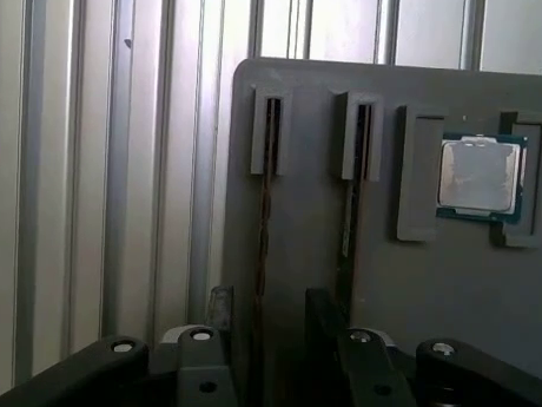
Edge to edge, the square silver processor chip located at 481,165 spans 3.2 cm.
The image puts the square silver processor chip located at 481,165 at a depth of 19.6 cm.
